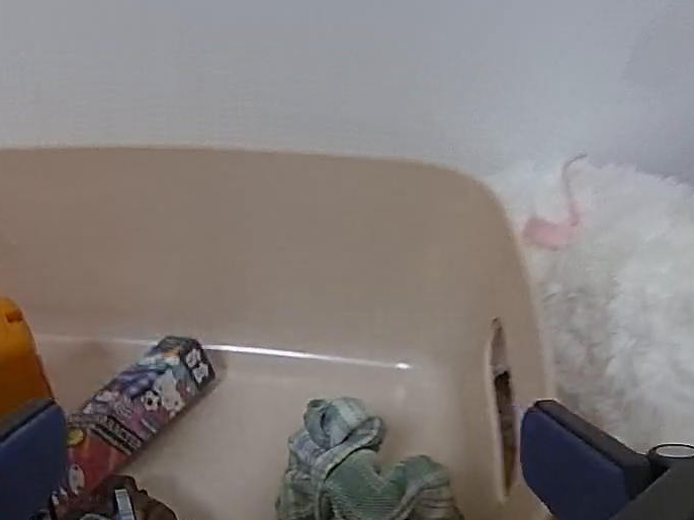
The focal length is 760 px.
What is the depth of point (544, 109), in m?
0.401
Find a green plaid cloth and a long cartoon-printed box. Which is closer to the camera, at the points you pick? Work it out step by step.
Green plaid cloth: pixel (340, 498), depth ≈ 28.3 cm
Long cartoon-printed box: pixel (171, 374), depth ≈ 35.1 cm
Compare the depths: 28.3 < 35.1
Closer to the camera: green plaid cloth
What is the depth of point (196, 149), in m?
0.334
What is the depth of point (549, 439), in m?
0.120
